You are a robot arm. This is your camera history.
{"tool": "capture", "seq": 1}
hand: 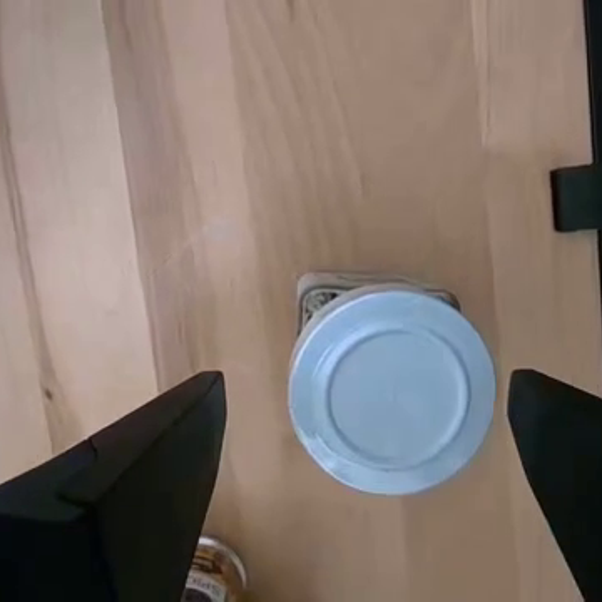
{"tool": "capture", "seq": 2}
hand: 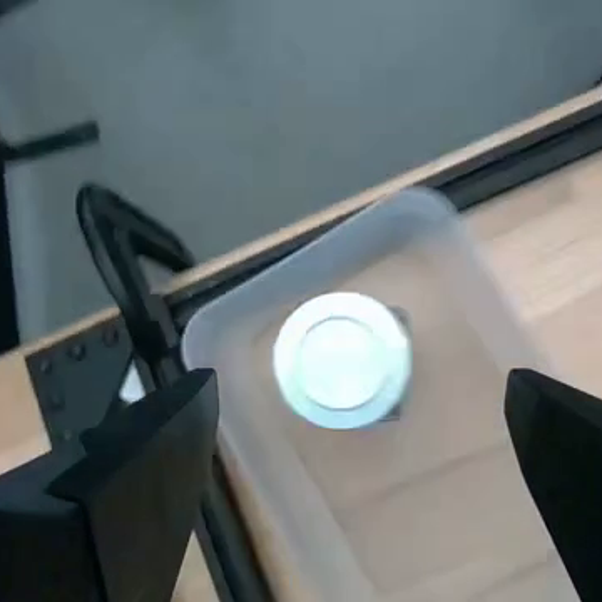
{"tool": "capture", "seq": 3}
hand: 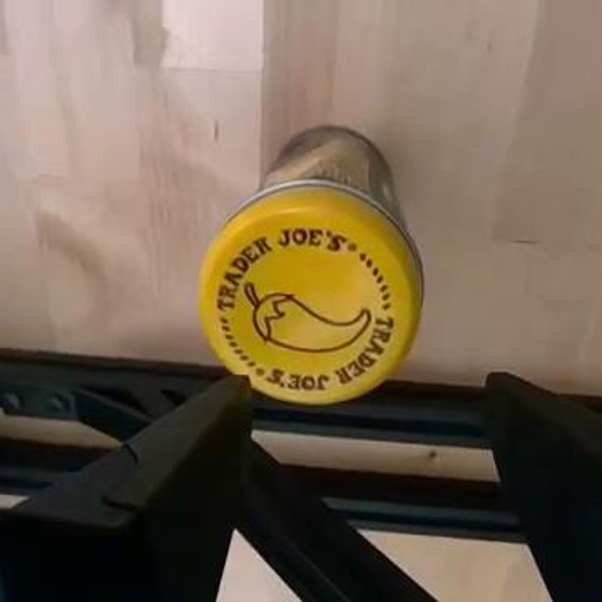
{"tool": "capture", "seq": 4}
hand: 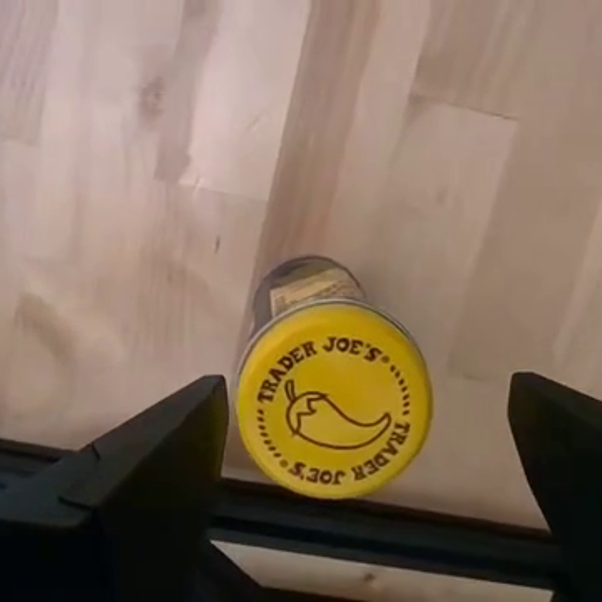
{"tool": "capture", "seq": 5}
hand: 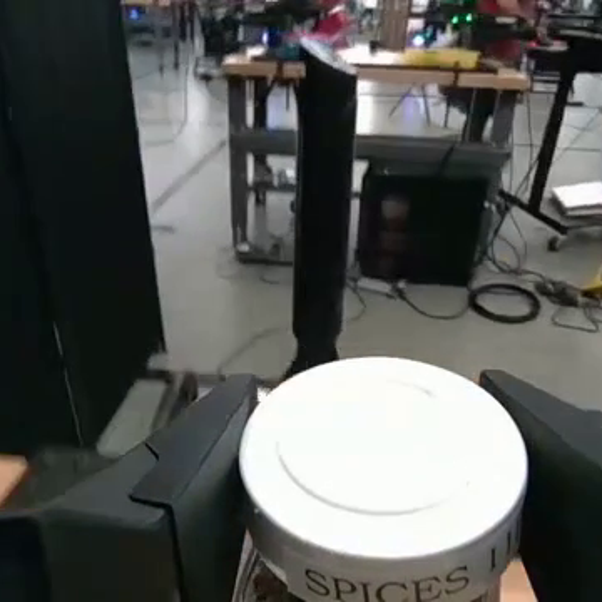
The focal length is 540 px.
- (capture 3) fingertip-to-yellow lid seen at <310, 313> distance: 0.8 inches
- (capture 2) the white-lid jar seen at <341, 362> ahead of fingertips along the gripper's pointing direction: 2.7 inches
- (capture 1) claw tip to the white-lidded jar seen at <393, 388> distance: 0.4 inches
